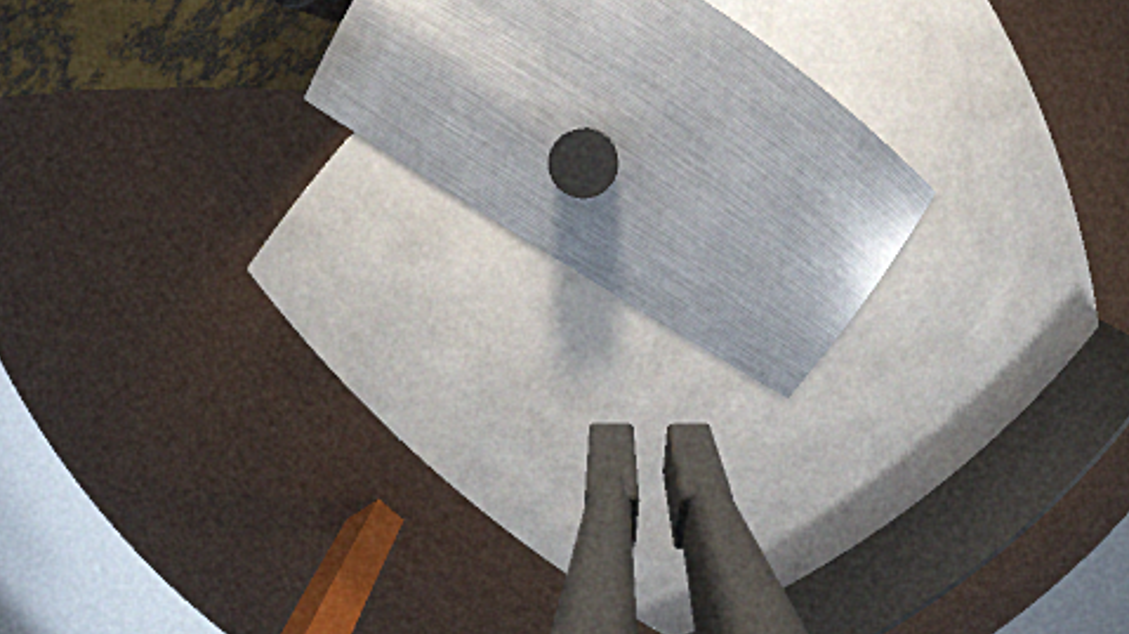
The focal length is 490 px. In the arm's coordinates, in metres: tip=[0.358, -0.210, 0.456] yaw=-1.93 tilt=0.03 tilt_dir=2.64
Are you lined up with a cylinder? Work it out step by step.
Cylinder: pixel (583, 163)
Spot straight below the gripper: (619, 195)
Gap right in the picture: about -0.030 m
Gap up in the picture: about 0.034 m
Picture right, in the arm's axes = (cos(yaw), sin(yaw)) = (cos(-1.93), sin(-1.93)) = (-0.352, -0.936)
Picture up, in the arm's axes = (-sin(yaw), cos(yaw)) = (0.936, -0.352)
Move = gap right * picture right + gap up * picture up = -0.030 * (-0.352, -0.936) + 0.034 * (0.936, -0.352) = (0.042, 0.016) m
Target = tip + move = (0.358, -0.210) + (0.042, 0.016) = (0.400, -0.194) m
Length of the move = sqrt(0.042^2 + 0.016^2) = 0.045 m
Lined up (within 0.02 m)? 0.045 >= 0.02, so no
